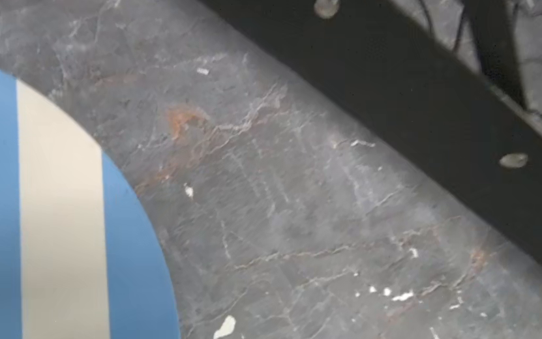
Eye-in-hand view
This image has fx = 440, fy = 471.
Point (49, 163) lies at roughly 0.147 meters from the camera.
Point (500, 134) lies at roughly 0.184 meters from the camera.
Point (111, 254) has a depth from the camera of 0.152 meters.
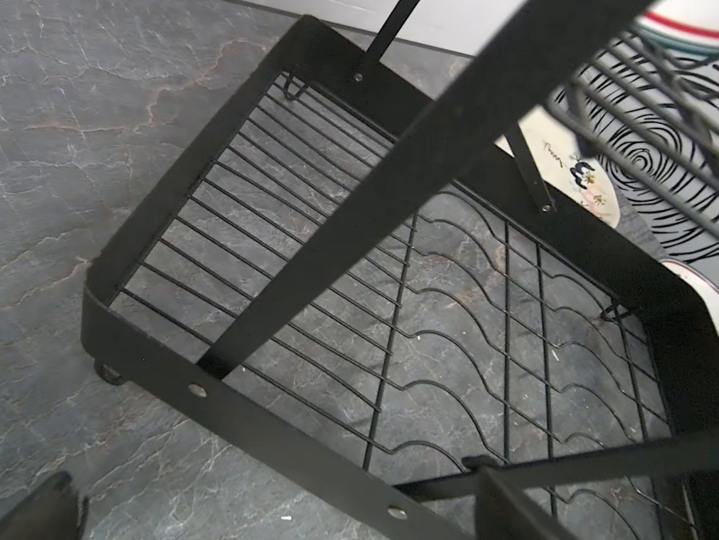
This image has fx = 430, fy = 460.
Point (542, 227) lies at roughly 0.415 meters from the camera.
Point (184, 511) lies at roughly 0.190 meters from the camera.
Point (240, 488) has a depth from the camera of 0.209 meters.
